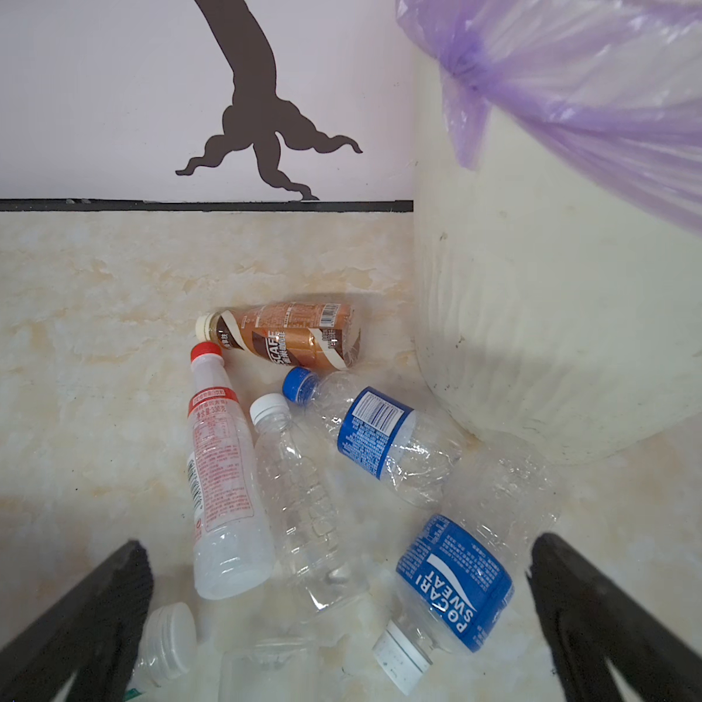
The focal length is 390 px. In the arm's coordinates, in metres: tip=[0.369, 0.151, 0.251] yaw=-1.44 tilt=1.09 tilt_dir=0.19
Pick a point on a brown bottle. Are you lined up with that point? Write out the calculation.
Brown bottle: pixel (306, 334)
Spot straight below the gripper: (373, 607)
Error right in the image ≈ -0.044 m
Error up in the image ≈ 0.185 m
Image right, in the arm's axes = (cos(yaw), sin(yaw)) = (cos(-1.44), sin(-1.44)) = (0.130, -0.991)
Image up, in the arm's axes = (-sin(yaw), cos(yaw)) = (0.991, 0.130)
Move = error right × image right + error up × image up = -0.044 × (0.130, -0.991) + 0.185 × (0.991, 0.130) = (0.178, 0.068) m
New position = tip + move = (0.369, 0.151) + (0.178, 0.068) = (0.547, 0.219) m
Length of the move = √(0.178² + 0.068²) = 0.191 m
Lined up (within 0.02 m)? 0.191 ≥ 0.02, so no
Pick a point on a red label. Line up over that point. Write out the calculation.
Red label: pixel (216, 393)
Spot straight below the gripper: (373, 607)
Error right in the image ≈ -0.124 m
Error up in the image ≈ 0.145 m
Image right, in the arm's axes = (cos(yaw), sin(yaw)) = (cos(-1.44), sin(-1.44)) = (0.130, -0.991)
Image up, in the arm's axes = (-sin(yaw), cos(yaw)) = (0.991, 0.130)
Move = error right × image right + error up × image up = -0.124 × (0.130, -0.991) + 0.145 × (0.991, 0.130) = (0.128, 0.142) m
New position = tip + move = (0.369, 0.151) + (0.128, 0.142) = (0.497, 0.293) m
Length of the move = √(0.128² + 0.142²) = 0.191 m
Lined up before the move (within 0.02 m)? 0.191 ≥ 0.02, so no
